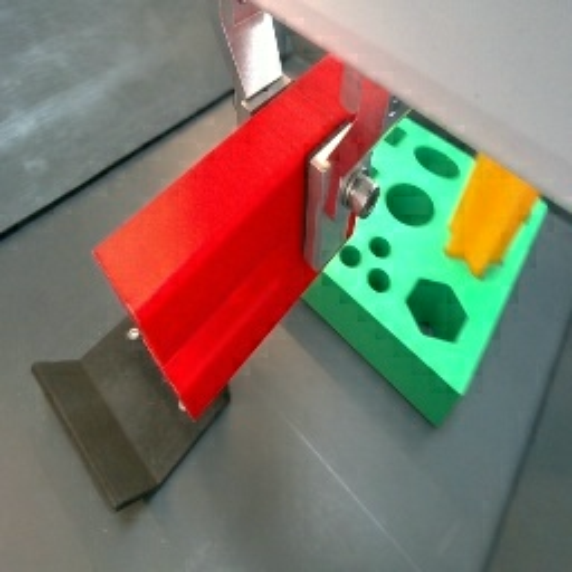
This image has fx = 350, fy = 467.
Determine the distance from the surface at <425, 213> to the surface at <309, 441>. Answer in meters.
roughly 0.227 m

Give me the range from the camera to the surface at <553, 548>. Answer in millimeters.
Roughly 235 mm from the viewpoint.

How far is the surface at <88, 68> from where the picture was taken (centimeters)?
Maybe 43.4 cm.

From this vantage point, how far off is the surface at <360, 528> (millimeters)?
Estimated at 264 mm.

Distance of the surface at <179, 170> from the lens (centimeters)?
That's 45.4 cm.

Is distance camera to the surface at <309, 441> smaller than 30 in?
Yes

